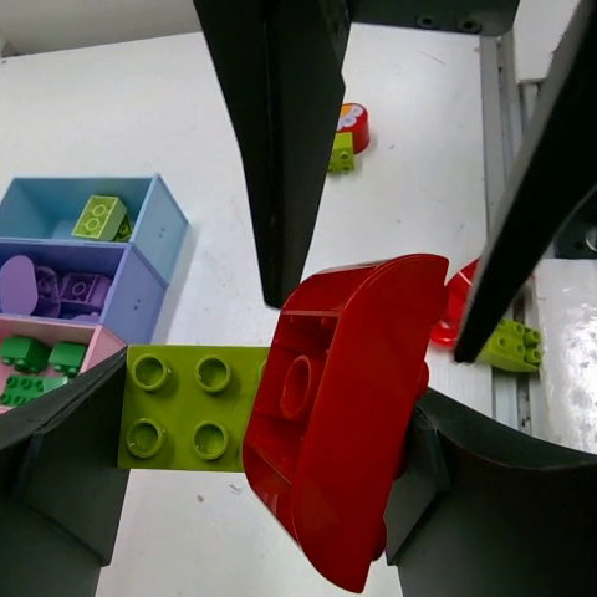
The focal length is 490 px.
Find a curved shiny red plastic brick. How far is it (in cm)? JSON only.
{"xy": [345, 373], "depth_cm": 8.6}
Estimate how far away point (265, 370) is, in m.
0.112
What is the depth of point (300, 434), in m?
0.095
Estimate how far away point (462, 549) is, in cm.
6.9
